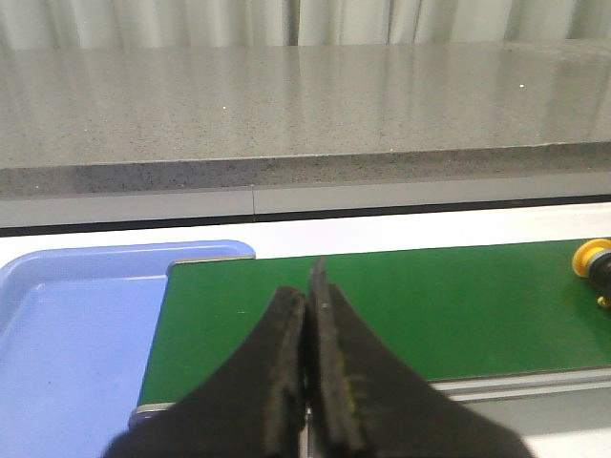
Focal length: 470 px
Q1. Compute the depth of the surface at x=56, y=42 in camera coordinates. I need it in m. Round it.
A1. That's 1.07 m.

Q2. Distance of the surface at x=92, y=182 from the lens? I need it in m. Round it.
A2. About 0.56 m.

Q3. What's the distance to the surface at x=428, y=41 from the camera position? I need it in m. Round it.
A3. Depth: 1.15 m.

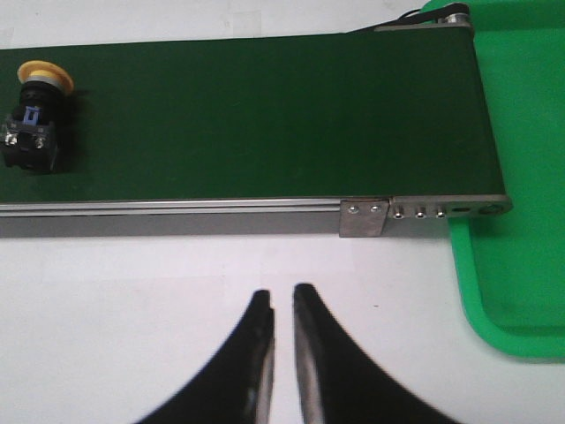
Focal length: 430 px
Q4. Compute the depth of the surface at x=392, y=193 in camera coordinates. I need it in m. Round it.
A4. That's 0.30 m.

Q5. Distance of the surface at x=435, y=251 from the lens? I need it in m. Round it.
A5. About 0.35 m.

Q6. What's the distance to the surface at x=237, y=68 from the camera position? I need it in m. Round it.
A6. Depth: 0.35 m.

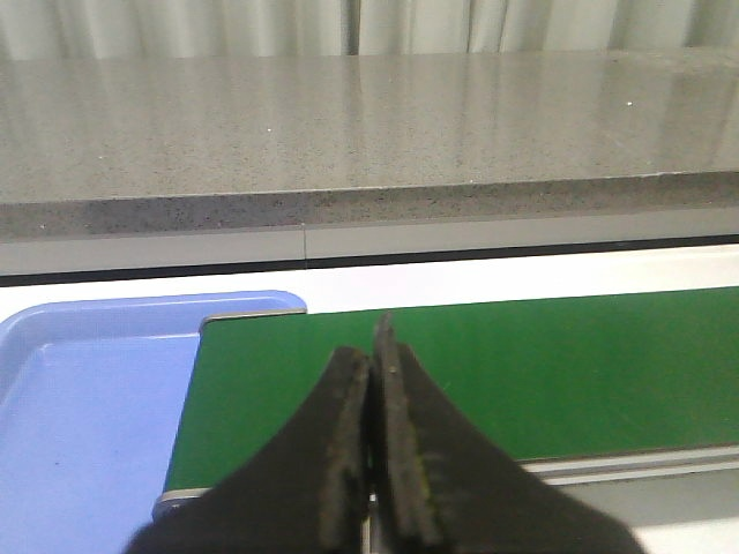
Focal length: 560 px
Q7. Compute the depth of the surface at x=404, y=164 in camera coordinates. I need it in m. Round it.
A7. That's 0.62 m.

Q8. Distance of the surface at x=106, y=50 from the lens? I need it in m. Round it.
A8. About 1.06 m.

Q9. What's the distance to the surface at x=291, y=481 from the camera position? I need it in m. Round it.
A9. Depth: 0.07 m.

